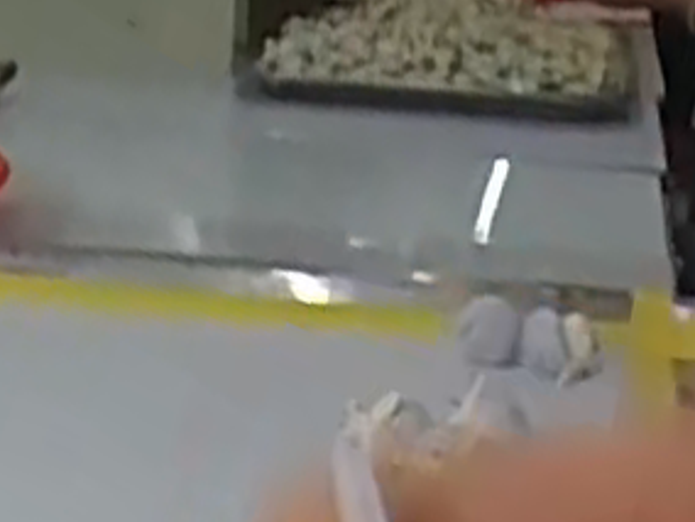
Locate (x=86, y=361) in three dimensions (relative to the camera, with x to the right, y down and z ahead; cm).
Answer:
(-10.4, 4.0, 67.0)

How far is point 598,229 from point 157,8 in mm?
367

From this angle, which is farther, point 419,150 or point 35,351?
point 419,150

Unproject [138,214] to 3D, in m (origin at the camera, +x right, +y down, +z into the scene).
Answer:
(-0.125, -0.028, 1.011)

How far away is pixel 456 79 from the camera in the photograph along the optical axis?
104.2 cm

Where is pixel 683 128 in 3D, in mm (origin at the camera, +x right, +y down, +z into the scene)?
(292, -115, 1429)

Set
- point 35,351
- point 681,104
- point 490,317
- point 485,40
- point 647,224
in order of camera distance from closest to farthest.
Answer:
point 490,317 < point 35,351 < point 647,224 < point 485,40 < point 681,104

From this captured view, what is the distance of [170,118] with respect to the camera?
3.345ft

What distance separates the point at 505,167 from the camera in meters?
0.97

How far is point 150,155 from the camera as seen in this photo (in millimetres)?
1012

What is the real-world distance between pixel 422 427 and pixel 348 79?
0.59 metres

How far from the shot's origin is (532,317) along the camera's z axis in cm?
60.0

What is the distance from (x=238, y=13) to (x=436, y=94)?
19.0cm

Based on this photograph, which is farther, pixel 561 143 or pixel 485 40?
pixel 485 40

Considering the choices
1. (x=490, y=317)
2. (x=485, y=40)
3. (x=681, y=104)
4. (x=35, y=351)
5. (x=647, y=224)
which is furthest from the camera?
(x=681, y=104)

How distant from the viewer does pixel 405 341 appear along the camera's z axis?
61.7cm

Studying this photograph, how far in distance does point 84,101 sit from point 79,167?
4.0 cm

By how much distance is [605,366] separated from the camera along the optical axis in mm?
592

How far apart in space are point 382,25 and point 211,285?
513 millimetres

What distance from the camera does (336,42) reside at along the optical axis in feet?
3.62

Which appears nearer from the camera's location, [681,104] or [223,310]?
[223,310]

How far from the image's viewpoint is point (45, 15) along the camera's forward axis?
120.7cm

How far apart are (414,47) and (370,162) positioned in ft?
0.34
